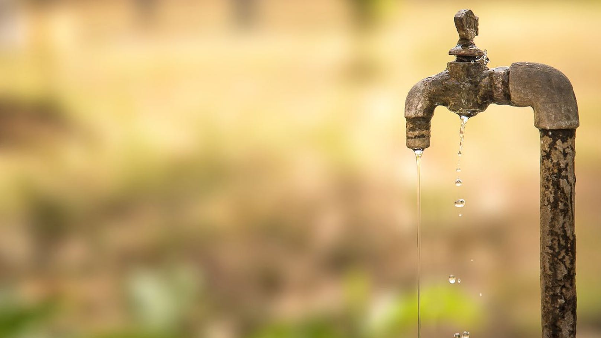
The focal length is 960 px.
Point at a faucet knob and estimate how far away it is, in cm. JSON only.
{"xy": [466, 36], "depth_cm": 71.4}
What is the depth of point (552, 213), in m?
0.687
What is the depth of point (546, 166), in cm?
68.7
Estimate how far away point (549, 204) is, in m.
0.687
